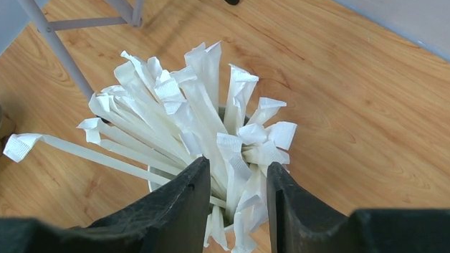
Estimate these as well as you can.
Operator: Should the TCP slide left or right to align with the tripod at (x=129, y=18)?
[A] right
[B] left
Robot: B
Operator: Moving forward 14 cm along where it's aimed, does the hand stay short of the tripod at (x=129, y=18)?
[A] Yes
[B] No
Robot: A
